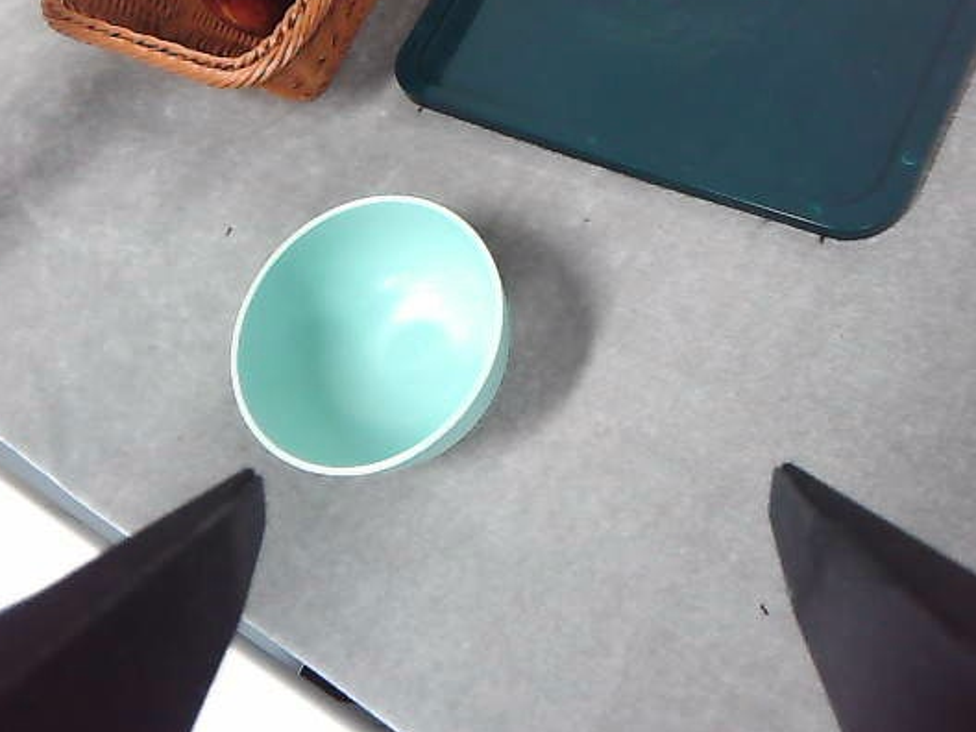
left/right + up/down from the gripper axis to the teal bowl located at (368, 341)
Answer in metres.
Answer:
Move 0.069 metres left and 0.088 metres down.
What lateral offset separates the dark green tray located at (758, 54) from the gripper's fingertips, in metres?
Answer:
Approximately 0.112 metres right.
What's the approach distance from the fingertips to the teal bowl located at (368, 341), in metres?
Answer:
About 0.248 metres, forward only.
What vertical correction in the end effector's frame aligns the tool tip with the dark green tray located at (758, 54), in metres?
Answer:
It's 0.035 metres up.
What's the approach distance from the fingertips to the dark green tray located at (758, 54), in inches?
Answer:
11.8 inches.
